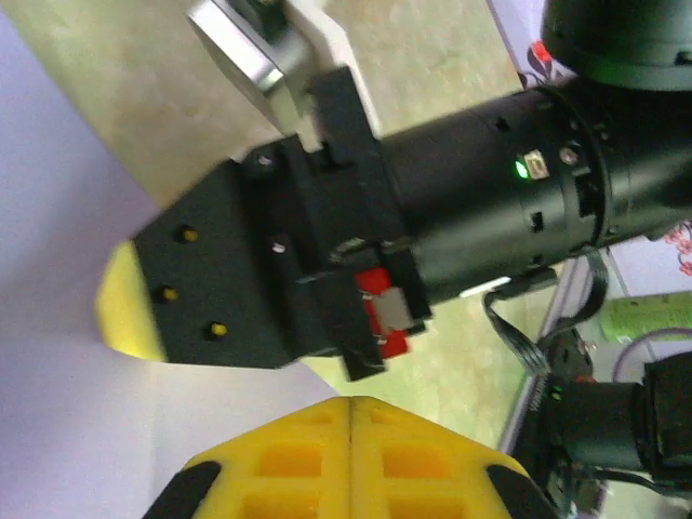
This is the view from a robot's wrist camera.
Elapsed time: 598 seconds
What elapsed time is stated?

598 seconds

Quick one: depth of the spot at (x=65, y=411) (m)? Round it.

0.13 m.

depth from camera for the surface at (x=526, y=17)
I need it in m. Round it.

0.48 m.

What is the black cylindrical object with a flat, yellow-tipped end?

It is a robotic arm fitted with a gripper.

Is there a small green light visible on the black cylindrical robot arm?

Yes, there is.

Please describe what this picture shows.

The picture shows a black robotic arm with a yellow-tipped gripper above pale surfaces, with yellow gripper fingers at the bottom edge and other equipment at the right.

